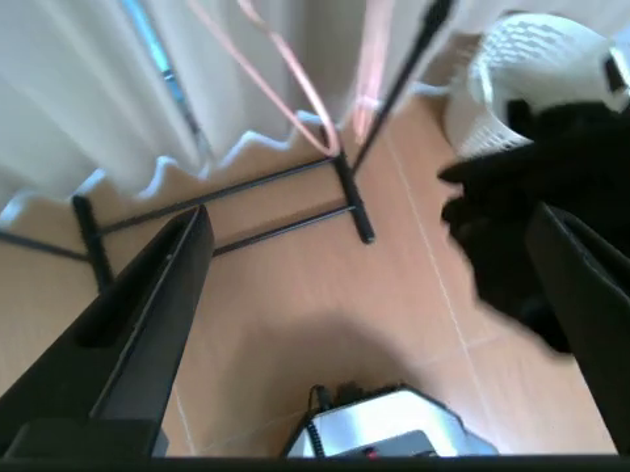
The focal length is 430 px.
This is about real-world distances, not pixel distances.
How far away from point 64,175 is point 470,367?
1.26m

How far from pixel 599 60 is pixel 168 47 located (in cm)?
113.8

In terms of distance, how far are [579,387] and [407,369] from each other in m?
0.56

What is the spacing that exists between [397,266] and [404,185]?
265mm

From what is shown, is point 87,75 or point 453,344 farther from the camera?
point 453,344

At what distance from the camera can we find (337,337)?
1270mm

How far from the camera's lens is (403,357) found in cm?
127.4

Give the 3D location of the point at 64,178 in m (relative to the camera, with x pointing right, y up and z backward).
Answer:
(-0.660, 0.152, -1.174)

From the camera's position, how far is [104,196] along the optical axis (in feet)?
4.23

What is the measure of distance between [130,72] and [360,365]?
3.094ft

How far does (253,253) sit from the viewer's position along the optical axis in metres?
1.30

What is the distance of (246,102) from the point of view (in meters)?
1.14

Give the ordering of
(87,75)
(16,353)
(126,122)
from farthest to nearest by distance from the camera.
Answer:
(16,353) > (126,122) > (87,75)

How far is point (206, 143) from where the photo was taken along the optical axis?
3.778 feet

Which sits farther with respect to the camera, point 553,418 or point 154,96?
point 553,418

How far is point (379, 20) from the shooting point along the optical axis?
38.08 inches

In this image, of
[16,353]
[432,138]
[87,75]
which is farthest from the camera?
[432,138]

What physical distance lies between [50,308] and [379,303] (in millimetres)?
927

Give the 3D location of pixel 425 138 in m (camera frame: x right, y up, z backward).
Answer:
(0.367, 0.325, -1.406)

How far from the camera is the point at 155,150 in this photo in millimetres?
1227

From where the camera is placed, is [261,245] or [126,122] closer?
[126,122]

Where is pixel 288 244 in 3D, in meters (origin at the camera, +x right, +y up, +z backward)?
(-0.081, -0.024, -1.308)

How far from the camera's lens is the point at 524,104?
4.619 feet
